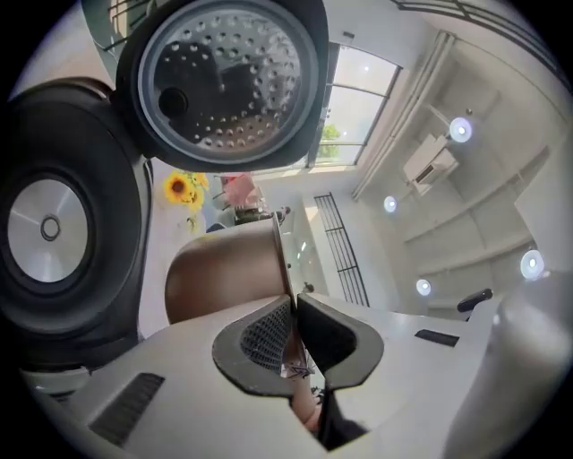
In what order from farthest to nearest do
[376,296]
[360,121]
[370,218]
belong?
[370,218] → [376,296] → [360,121]

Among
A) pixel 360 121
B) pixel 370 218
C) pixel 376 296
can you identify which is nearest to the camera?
pixel 360 121

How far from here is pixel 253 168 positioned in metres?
0.21

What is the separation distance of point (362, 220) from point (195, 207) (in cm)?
564.2

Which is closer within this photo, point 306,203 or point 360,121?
point 360,121

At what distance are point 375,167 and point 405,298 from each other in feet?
16.50

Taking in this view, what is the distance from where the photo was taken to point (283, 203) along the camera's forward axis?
5499 millimetres

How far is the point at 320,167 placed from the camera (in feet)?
14.27

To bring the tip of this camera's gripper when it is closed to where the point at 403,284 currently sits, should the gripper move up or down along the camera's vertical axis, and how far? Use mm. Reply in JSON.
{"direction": "down", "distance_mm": 2119}

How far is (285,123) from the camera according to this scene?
0.535 feet

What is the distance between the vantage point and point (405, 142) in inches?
122.12

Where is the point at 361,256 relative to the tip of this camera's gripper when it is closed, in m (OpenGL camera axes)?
(2.519, -0.969, -4.443)

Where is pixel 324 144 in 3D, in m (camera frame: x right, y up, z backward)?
(0.977, 2.477, -3.581)

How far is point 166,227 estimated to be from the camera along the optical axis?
36.6cm

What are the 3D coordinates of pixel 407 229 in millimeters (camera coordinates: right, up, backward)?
(4392, -50, -4210)

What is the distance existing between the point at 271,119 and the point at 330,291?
456.6 centimetres

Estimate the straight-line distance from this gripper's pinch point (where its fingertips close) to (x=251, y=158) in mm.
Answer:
198

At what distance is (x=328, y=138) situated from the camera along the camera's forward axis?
11.116 ft

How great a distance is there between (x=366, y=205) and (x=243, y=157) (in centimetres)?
615.3

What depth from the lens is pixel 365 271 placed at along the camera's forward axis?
4.39 metres

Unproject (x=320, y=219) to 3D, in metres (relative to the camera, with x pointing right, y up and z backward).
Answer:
(1.049, 0.346, -4.891)

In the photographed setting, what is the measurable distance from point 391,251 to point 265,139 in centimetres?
606.1

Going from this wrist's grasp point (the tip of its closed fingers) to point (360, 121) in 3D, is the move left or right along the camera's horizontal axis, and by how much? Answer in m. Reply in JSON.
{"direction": "right", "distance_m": 1.887}

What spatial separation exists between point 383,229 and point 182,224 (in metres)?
6.14

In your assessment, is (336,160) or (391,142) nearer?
(391,142)

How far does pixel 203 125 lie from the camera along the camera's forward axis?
0.481ft

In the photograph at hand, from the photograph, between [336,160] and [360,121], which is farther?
[336,160]
